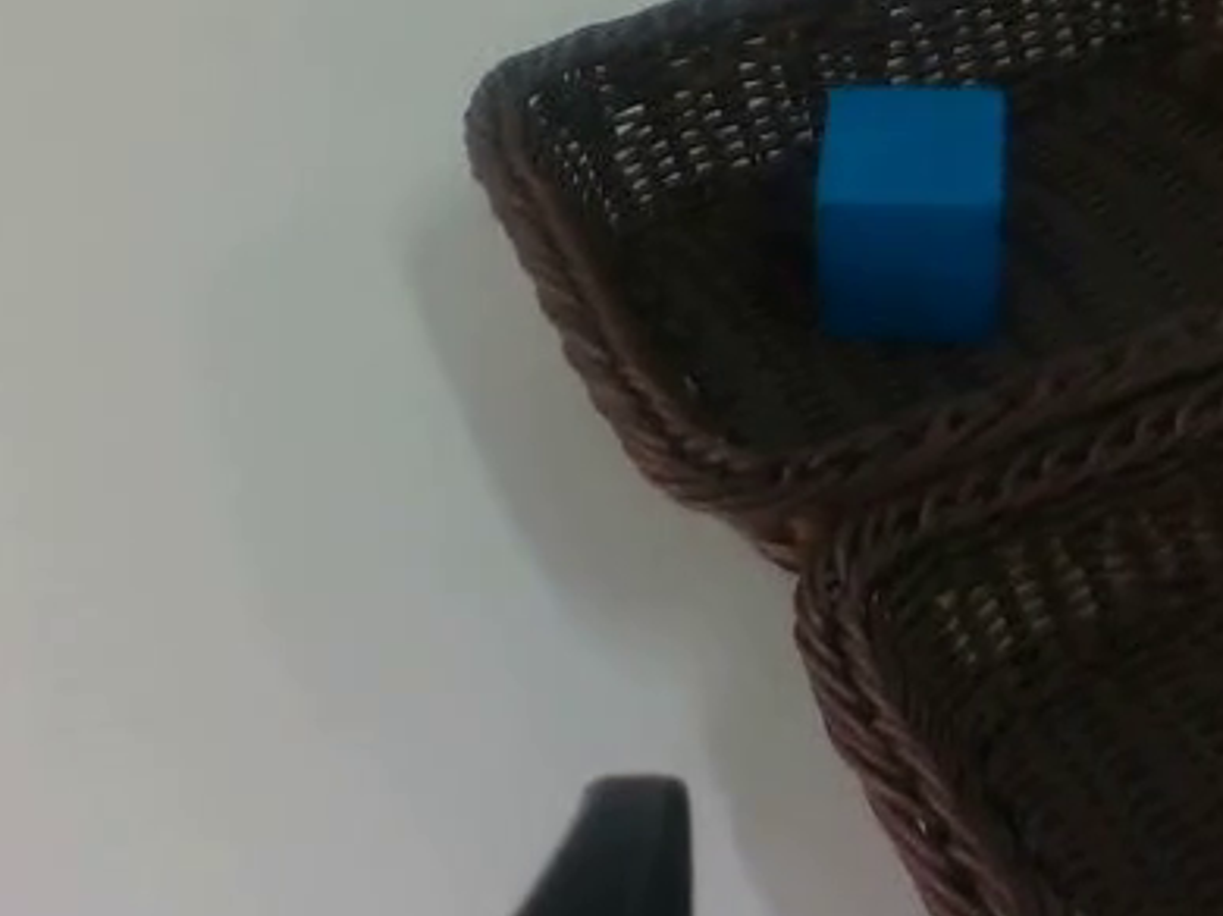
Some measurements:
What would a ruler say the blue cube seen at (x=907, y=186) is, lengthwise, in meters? 0.069m.
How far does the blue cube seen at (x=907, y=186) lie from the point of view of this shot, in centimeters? That's 50.6cm.
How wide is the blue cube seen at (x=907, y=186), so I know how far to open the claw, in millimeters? Best guess: 48mm.
